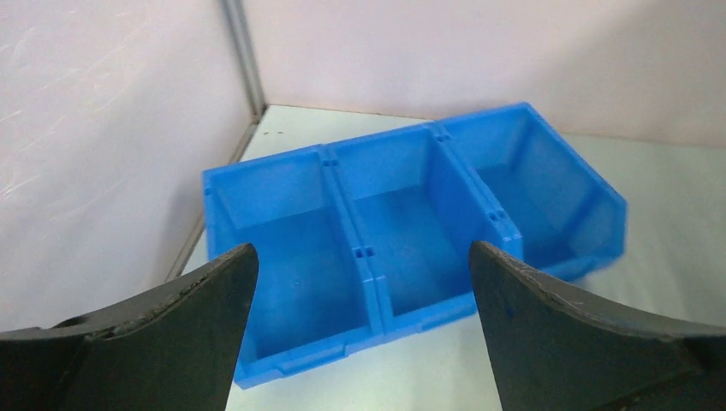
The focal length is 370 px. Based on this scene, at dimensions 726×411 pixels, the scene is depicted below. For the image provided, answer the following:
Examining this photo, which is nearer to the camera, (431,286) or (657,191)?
(431,286)

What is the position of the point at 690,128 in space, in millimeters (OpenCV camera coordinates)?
(573, -136, 644)

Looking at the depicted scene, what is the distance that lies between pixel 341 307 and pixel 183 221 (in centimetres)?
28.6

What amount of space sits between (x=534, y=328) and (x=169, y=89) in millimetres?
544

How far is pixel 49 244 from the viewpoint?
0.350m

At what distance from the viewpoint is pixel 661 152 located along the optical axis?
641 millimetres

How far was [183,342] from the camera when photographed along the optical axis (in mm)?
90

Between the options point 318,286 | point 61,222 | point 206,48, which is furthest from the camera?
point 206,48

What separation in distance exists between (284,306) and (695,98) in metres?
0.729

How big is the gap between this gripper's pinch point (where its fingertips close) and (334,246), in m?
0.367

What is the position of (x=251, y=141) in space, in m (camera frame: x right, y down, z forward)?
(-0.209, -0.117, 0.671)

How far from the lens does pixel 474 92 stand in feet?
2.169

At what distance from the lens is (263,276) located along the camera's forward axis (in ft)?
1.589

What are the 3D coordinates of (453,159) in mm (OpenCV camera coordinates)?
(111, -59, 468)

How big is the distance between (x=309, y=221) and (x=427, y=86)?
1.095ft

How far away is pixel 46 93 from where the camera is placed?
0.332 metres

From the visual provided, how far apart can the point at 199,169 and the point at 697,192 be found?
2.609 feet

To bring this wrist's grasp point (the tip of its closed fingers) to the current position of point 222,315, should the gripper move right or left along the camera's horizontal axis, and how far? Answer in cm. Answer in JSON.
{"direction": "left", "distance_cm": 4.3}

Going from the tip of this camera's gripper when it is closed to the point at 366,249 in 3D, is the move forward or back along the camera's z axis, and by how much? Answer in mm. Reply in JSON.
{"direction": "forward", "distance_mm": 233}

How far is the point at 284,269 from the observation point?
19.26 inches

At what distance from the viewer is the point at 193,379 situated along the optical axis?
0.096 metres

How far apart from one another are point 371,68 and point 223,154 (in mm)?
306

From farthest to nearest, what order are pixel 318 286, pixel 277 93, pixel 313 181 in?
1. pixel 277 93
2. pixel 313 181
3. pixel 318 286

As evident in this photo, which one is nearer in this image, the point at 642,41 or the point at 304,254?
the point at 304,254

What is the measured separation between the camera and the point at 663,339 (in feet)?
0.172

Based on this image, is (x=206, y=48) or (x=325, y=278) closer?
(x=325, y=278)

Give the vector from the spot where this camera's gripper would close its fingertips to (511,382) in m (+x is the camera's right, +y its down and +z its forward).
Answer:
(0.044, 0.033, -0.042)
